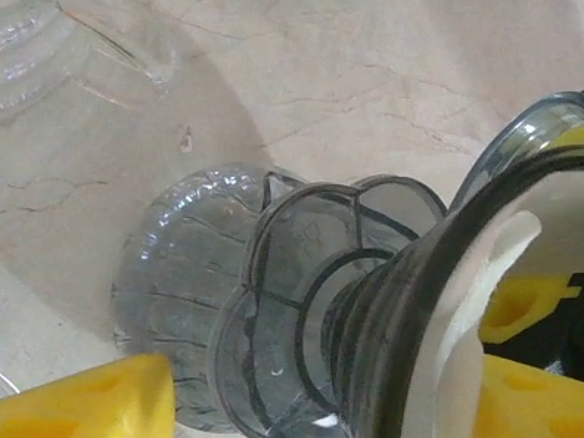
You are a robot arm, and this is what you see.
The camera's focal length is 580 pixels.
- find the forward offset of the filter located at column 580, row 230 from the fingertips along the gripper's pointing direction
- Still 0.023 m.
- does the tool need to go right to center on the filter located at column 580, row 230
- Yes.
